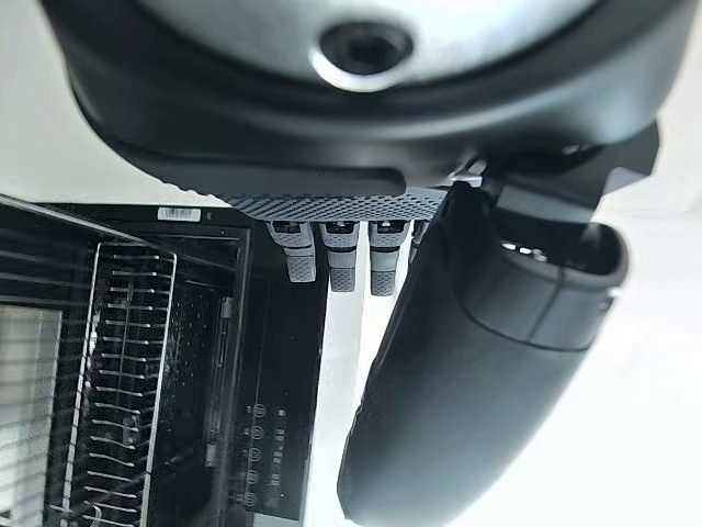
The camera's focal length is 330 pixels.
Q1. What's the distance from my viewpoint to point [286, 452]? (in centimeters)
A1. 36.3 centimeters.

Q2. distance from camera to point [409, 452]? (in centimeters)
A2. 7.4 centimeters.

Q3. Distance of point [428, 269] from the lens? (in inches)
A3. 2.5 inches.

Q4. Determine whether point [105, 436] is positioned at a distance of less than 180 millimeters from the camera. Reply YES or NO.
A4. NO.

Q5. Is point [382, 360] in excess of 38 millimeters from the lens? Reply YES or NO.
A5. YES.

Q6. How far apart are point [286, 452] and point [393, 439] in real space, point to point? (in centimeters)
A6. 34.0 centimeters.

